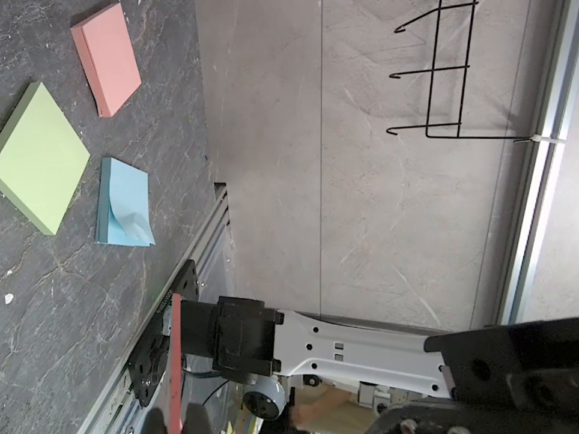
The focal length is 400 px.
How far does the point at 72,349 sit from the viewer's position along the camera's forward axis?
314 mm

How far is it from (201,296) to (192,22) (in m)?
0.40

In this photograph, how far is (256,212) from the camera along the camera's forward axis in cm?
80.1

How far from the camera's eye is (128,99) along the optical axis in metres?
0.39

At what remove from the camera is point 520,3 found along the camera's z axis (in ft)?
2.01

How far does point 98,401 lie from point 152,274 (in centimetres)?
15.0

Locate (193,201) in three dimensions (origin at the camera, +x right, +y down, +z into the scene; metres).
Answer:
(-0.148, -0.023, 0.601)

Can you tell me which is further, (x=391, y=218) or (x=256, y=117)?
(x=391, y=218)

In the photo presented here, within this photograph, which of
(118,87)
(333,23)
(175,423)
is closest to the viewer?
(175,423)

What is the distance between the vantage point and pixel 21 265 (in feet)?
0.82

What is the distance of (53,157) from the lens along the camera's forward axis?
0.27 meters

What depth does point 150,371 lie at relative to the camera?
447 millimetres

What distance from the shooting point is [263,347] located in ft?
1.48

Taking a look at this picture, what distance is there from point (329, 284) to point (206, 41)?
48.8 cm

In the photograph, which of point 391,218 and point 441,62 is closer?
point 441,62

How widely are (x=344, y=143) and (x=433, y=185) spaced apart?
151 millimetres

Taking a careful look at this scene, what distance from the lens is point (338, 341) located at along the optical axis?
1.459 ft

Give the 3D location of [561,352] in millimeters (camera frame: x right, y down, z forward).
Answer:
(71, 35, 138)

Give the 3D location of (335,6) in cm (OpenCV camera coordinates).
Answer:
(6.0, -29.1, 62.9)

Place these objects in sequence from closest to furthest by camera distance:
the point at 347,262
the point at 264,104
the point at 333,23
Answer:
the point at 333,23
the point at 264,104
the point at 347,262

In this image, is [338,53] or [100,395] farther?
[338,53]

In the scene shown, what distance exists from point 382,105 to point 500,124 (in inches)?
6.18

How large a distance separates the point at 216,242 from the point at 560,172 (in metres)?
0.51
